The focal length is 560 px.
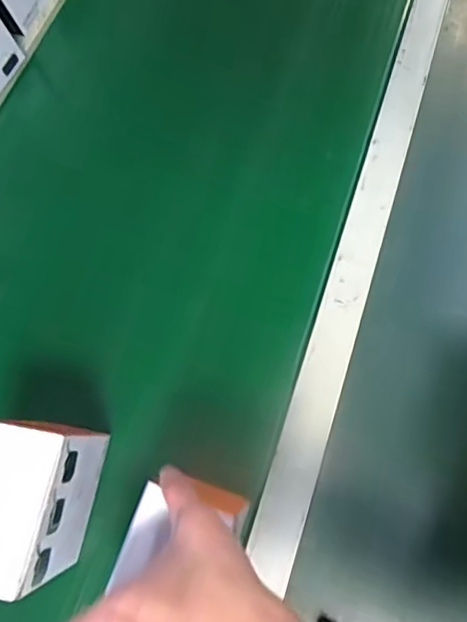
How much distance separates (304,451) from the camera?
50.5 cm

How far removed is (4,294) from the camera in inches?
24.38

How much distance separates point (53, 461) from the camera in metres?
0.419

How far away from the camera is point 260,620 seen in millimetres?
307

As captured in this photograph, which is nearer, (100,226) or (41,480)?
(41,480)

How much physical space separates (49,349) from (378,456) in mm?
359

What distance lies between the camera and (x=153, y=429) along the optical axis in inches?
24.36

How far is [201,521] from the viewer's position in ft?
1.163

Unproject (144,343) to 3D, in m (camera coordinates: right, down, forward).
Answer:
(-0.094, 0.028, 0.638)

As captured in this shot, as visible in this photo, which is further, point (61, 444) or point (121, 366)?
point (121, 366)

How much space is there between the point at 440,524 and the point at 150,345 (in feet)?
1.118

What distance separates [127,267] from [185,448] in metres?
0.202

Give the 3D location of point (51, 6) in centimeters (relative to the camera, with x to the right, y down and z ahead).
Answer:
(-21.2, -35.6, 61.5)

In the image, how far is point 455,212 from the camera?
67.9cm

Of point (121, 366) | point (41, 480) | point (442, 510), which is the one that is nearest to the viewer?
point (41, 480)

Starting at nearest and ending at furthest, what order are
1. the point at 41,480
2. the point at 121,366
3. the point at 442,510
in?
the point at 41,480, the point at 442,510, the point at 121,366

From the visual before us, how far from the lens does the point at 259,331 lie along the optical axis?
2.098ft

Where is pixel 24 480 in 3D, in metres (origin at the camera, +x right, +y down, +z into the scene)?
(-0.137, 0.107, 0.417)

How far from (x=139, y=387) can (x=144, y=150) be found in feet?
0.901

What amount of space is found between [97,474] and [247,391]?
0.190 meters

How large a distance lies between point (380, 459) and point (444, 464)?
63 mm

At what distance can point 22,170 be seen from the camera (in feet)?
2.039

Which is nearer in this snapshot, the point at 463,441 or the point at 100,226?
the point at 463,441
